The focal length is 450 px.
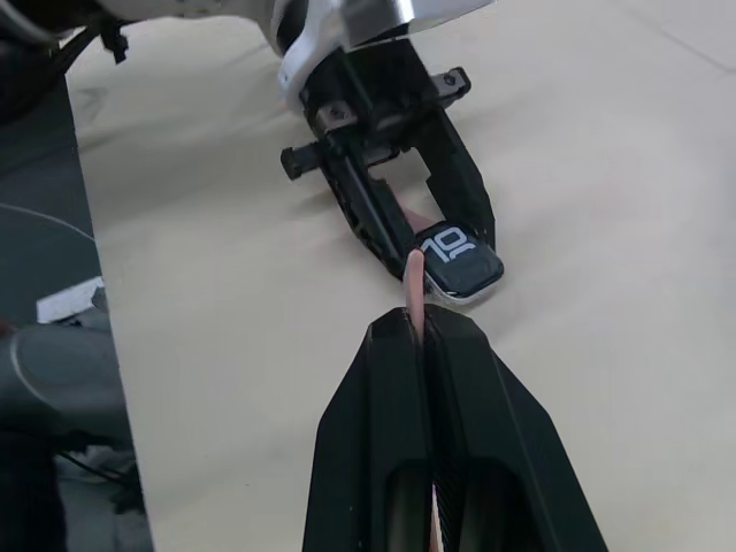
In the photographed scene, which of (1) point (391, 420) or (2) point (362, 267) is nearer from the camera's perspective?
(1) point (391, 420)

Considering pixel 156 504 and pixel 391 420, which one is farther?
pixel 156 504

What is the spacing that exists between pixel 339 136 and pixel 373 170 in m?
0.06

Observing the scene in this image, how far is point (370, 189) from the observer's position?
7.73 inches

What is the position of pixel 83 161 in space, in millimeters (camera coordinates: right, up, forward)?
(-188, 75, 292)

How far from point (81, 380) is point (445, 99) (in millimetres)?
359

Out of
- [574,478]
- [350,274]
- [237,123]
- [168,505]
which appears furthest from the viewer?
[237,123]

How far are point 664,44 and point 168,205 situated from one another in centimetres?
35.2

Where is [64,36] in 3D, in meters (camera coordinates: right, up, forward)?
(-0.163, 0.129, 0.238)

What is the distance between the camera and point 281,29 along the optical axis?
0.21 metres

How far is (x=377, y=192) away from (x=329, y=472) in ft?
0.49

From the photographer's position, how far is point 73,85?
0.34m

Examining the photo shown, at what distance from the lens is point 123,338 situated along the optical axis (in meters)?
0.22

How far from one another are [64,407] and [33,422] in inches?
1.08

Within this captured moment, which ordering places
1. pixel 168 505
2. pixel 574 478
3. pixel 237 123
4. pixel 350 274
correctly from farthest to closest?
pixel 237 123 > pixel 350 274 > pixel 168 505 > pixel 574 478

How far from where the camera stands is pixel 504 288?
0.703 feet

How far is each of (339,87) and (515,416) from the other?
169 millimetres

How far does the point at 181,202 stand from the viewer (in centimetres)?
26.4

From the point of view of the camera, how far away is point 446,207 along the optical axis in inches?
8.80

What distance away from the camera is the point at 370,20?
0.489ft

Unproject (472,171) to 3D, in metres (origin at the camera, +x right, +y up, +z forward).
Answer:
(0.048, 0.050, 0.214)

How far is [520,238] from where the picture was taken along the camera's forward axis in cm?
22.8
